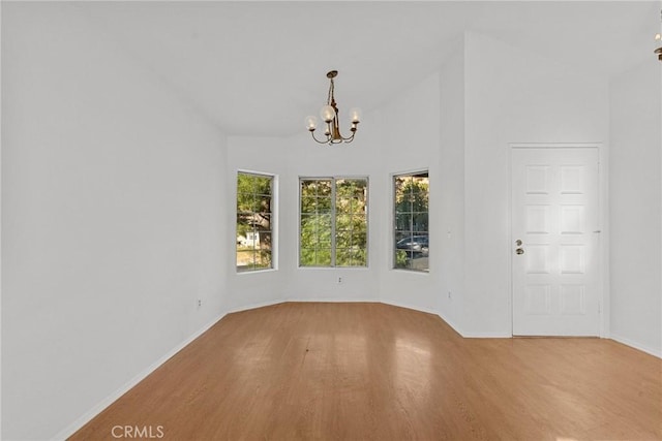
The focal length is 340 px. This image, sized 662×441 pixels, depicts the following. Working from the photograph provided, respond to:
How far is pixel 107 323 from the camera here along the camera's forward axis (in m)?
2.42

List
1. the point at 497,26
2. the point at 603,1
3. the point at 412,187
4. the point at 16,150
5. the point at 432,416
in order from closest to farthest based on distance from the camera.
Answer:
the point at 16,150, the point at 432,416, the point at 603,1, the point at 497,26, the point at 412,187

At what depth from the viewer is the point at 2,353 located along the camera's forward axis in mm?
1673

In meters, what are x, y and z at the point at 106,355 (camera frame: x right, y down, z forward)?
(-1.61, 0.97, 2.40)

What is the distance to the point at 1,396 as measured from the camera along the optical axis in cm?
166

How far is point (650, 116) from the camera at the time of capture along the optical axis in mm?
3447

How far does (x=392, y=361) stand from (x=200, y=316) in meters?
2.36

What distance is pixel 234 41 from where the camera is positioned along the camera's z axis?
3004 mm

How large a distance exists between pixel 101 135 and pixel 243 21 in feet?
4.71

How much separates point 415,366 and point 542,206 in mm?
2433

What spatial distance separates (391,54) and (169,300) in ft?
11.8

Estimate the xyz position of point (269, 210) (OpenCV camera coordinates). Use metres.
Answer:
(-1.04, -0.18, 5.70)

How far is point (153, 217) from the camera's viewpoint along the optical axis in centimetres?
307

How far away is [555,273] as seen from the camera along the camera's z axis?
3906 mm

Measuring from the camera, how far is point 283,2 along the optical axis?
2693mm

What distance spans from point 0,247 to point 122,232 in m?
0.93

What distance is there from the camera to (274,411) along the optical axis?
2297mm

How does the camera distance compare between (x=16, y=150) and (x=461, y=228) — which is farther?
(x=461, y=228)

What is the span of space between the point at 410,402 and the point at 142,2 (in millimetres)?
3408

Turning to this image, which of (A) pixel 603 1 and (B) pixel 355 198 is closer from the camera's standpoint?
(A) pixel 603 1

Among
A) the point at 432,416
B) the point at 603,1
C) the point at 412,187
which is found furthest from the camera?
the point at 412,187

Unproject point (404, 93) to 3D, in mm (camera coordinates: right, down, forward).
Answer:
(1160, -1995, 5273)

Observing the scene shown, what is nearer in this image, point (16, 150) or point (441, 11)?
point (16, 150)
